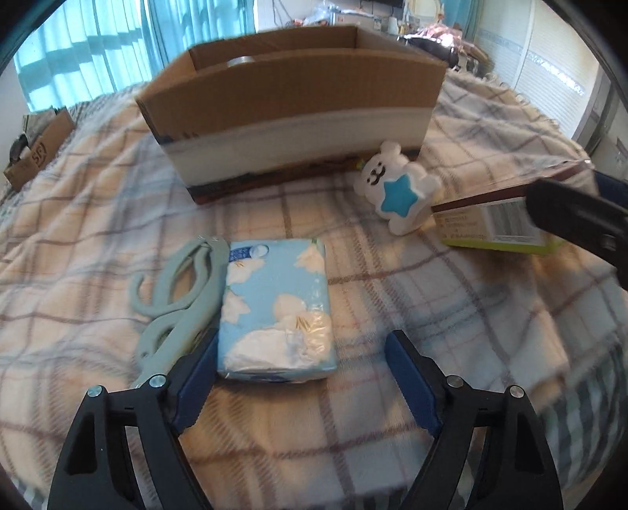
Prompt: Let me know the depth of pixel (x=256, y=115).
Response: 12.8 centimetres

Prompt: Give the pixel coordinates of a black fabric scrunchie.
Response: can't see any black fabric scrunchie

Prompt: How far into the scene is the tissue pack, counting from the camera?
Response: 10.1 centimetres

